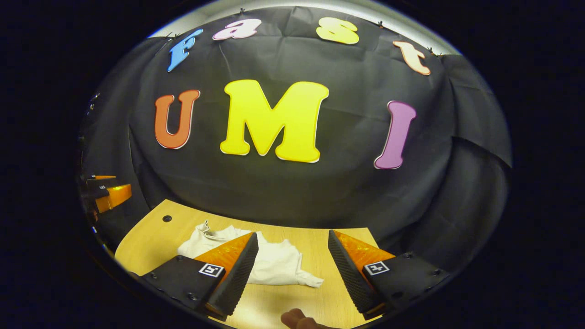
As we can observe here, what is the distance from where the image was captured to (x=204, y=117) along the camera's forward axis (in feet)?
1.465

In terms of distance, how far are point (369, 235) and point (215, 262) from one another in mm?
742

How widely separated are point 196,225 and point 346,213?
0.690 m

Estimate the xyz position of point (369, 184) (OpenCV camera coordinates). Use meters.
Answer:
(0.305, 0.075, 0.532)

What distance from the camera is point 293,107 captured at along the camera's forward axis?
42.9cm

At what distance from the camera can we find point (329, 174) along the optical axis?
512 mm

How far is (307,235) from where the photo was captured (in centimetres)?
59.5

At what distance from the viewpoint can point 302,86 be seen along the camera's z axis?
40.3cm

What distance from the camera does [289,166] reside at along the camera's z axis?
507mm

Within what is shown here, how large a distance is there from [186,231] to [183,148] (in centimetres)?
41.5

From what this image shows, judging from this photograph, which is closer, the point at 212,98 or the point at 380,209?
the point at 212,98

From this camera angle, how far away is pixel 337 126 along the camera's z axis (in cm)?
44.7

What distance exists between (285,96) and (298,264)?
654 mm

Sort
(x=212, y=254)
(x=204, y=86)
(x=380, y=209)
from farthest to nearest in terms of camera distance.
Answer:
(x=380, y=209) > (x=204, y=86) > (x=212, y=254)

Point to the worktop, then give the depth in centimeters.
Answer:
(320,242), 55.2 centimeters

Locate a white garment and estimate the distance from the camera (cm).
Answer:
(274, 262), 41.2 cm

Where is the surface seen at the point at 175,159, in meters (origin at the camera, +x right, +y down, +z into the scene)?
(-0.539, -0.048, 0.504)

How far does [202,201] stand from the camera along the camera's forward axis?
23.20 inches

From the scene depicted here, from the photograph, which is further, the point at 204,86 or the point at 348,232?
the point at 348,232
